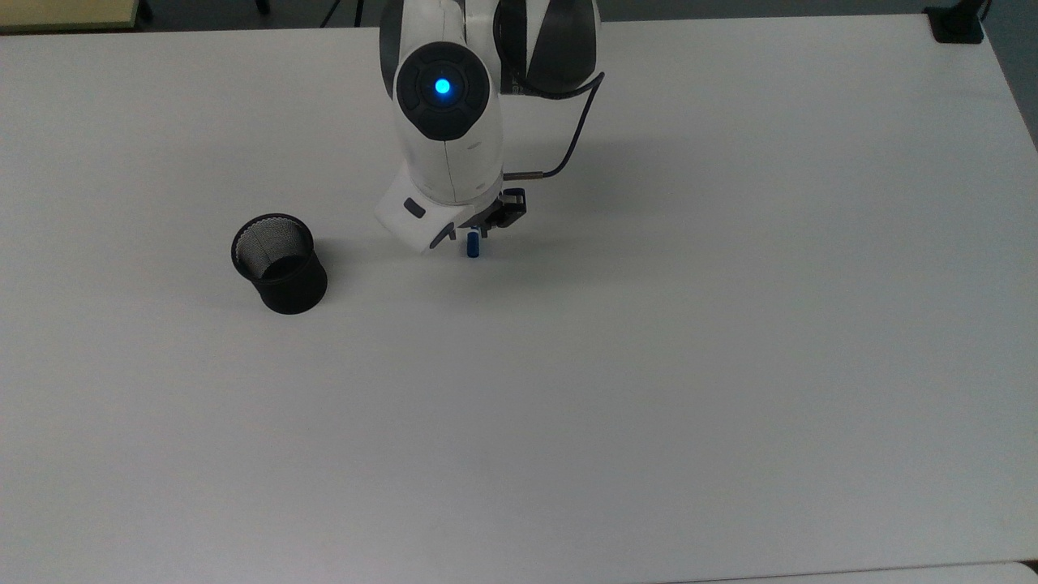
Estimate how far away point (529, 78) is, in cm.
59.9
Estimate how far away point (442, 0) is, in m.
0.573
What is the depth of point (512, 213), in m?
0.789
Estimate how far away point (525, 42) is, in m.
0.578
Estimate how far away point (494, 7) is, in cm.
57.3
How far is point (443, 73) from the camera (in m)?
0.526
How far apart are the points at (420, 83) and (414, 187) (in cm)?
15.4
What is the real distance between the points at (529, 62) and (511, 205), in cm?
21.8
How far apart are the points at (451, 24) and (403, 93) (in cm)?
7.5
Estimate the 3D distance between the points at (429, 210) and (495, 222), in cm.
18.5
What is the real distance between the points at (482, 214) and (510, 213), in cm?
7.7
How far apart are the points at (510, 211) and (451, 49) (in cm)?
28.1
